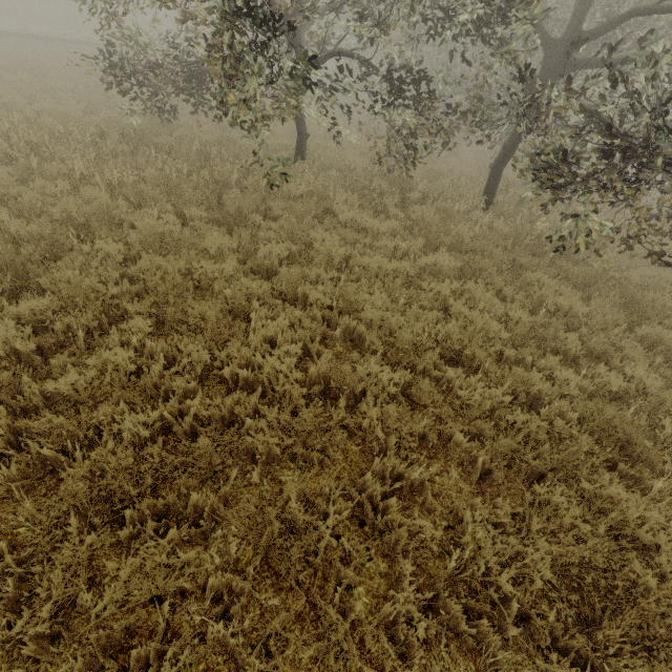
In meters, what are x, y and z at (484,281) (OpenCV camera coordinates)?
(2.91, -1.06, 6.57)

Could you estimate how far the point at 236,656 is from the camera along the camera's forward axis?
2.33m

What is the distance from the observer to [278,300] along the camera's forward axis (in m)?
5.20

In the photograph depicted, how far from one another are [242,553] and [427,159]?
53.5 ft

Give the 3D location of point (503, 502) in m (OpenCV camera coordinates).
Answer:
(1.78, 1.76, 3.56)

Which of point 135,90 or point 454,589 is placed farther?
point 135,90

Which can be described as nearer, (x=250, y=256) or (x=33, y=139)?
(x=250, y=256)

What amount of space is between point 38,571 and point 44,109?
1430 cm

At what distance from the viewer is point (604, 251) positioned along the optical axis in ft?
26.9

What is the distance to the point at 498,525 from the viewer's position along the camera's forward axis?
131 inches

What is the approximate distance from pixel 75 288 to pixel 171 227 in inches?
101

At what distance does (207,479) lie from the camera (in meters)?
3.29

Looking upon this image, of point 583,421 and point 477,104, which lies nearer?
point 583,421

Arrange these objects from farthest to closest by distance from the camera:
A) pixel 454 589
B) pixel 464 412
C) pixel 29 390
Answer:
pixel 464 412 > pixel 29 390 > pixel 454 589

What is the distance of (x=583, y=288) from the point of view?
23.7 feet

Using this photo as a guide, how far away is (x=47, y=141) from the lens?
27.7ft

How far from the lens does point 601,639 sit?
252 centimetres

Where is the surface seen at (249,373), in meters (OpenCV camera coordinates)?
(-1.06, 0.45, 4.09)

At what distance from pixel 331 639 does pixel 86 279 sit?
4.85 metres

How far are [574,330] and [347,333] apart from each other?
14.4ft

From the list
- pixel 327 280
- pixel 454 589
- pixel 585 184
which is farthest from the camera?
pixel 585 184

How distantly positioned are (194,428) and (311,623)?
207cm

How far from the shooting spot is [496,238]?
8.61m
